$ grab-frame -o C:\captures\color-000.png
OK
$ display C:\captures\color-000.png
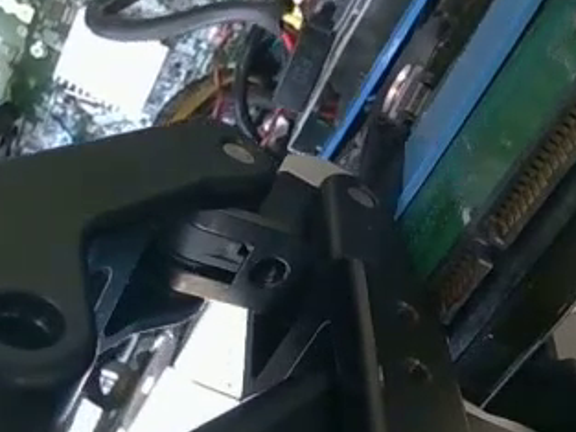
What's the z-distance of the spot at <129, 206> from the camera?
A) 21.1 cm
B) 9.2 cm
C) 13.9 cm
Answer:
B
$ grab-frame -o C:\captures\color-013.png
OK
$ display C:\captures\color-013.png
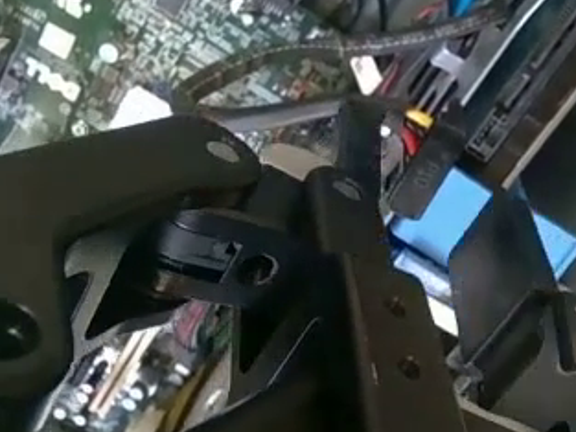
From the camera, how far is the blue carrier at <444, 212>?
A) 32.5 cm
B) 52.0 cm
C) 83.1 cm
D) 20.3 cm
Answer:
D
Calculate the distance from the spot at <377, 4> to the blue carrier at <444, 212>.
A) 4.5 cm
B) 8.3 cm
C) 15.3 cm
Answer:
C
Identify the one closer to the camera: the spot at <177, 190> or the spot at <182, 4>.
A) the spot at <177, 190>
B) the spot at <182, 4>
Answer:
A
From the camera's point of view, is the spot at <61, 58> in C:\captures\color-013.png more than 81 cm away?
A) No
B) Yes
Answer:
A
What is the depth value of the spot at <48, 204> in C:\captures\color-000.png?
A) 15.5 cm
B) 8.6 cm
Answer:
B
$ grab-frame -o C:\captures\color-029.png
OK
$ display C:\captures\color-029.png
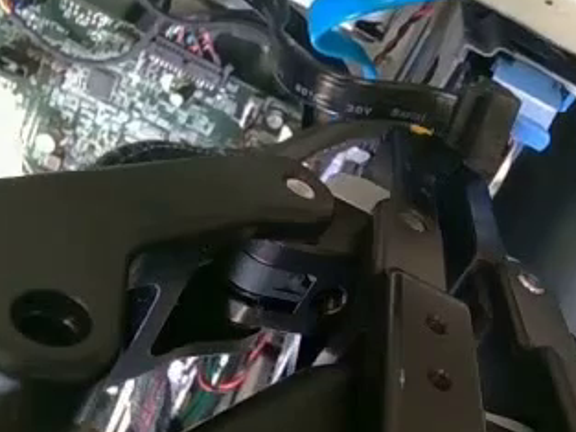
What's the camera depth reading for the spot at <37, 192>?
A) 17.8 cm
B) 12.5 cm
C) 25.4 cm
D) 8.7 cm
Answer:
D
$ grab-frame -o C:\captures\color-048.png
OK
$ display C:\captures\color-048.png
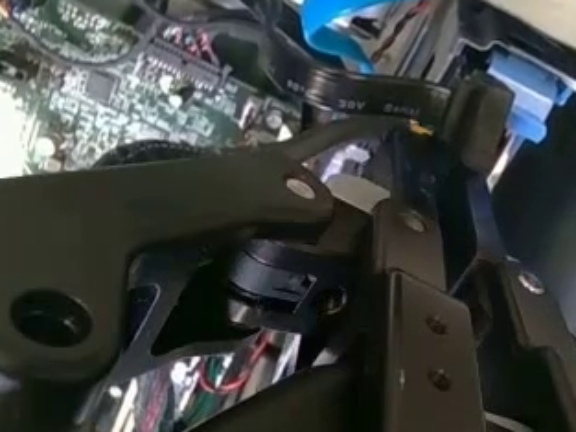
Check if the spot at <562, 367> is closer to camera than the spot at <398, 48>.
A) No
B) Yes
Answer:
B
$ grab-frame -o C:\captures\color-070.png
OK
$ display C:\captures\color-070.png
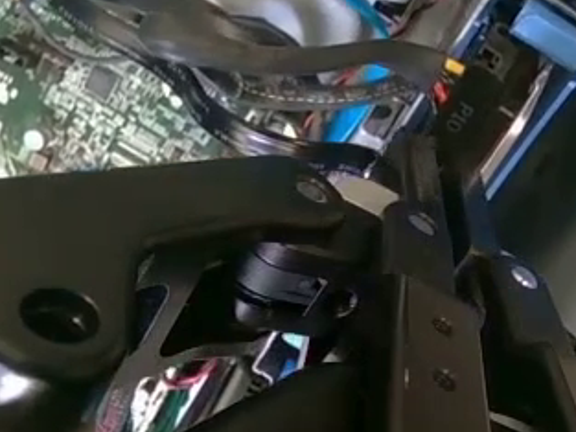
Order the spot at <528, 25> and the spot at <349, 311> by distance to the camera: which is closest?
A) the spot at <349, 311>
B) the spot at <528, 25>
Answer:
A
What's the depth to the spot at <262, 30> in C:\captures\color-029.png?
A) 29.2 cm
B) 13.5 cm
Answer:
A
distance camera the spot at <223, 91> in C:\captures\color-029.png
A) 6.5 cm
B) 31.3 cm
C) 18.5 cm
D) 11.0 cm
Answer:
B
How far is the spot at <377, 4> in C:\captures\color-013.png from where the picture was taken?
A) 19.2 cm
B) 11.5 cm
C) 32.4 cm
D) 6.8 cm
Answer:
C
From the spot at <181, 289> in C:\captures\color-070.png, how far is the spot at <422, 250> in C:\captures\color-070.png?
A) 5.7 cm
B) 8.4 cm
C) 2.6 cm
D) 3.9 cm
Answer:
D
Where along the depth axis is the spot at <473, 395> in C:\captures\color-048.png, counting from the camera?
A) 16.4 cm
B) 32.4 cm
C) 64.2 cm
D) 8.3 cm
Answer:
D
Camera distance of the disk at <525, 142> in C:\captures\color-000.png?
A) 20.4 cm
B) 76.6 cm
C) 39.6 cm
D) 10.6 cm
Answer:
D
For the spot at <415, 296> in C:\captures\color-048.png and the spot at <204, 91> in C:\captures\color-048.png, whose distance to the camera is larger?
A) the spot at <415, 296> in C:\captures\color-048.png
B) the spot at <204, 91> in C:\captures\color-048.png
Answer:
B
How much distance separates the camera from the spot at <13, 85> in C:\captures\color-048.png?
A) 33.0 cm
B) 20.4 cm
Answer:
A
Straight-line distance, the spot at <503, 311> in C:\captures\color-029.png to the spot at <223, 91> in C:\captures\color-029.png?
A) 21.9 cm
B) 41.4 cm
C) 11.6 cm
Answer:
A
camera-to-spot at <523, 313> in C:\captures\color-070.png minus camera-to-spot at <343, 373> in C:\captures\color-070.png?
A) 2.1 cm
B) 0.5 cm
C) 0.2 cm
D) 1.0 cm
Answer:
A
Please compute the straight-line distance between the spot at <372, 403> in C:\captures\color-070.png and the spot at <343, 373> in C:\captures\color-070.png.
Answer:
0.9 cm
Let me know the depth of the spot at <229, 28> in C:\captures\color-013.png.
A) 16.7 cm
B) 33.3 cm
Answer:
B
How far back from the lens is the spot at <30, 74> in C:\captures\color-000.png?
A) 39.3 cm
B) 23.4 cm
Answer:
A
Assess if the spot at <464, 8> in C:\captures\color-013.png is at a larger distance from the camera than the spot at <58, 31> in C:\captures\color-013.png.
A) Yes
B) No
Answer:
B
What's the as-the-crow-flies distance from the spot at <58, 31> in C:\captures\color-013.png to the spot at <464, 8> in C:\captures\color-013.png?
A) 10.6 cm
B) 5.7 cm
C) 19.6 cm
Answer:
C
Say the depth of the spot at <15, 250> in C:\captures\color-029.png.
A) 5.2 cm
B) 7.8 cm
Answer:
B
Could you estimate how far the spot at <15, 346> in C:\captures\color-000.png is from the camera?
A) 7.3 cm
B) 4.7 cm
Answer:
A
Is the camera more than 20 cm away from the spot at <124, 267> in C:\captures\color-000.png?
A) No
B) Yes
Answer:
A
